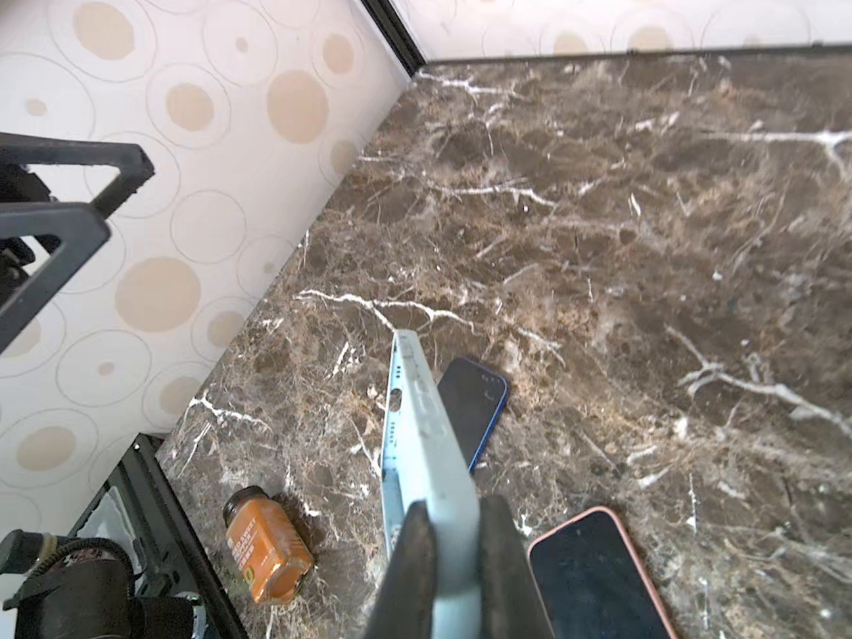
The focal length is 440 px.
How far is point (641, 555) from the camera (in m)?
0.301
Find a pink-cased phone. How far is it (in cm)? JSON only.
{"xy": [601, 508], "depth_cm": 31.8}
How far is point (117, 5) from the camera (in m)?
0.529
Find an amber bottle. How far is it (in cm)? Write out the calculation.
Position in the image: (269, 551)
Opposite edges: (240, 489), (292, 598)
Size in the image = √((292 - 240)² + (598 - 489)²) = 121 px
Real size ≈ 10.9 cm
Depth = focal length × real size / size in the image = 440 × 10.9 / 121 = 39.6 cm
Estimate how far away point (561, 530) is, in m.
0.323
